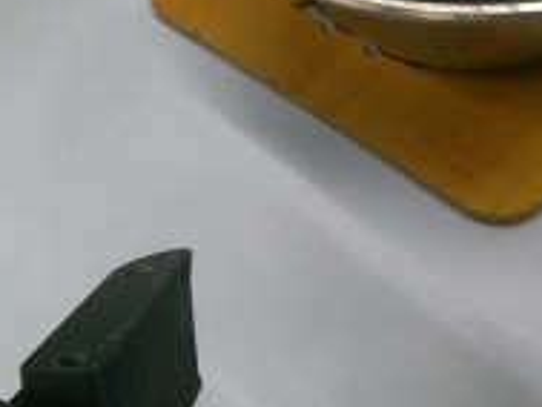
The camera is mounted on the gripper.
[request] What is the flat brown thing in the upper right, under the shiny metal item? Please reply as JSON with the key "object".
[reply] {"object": "wooden board"}
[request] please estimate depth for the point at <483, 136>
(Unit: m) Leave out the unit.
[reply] 0.149
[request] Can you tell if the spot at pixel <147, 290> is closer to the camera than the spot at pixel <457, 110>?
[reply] Yep.
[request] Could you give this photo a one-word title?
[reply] Reaching
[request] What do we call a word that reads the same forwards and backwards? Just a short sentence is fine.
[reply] A word that reads the same in both directions is called a palindrome.
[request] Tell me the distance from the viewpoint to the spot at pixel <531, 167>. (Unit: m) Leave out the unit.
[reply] 0.141
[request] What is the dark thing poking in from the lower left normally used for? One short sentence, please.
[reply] It looks like a gripper finger, which is normally used for grasping and holding objects.
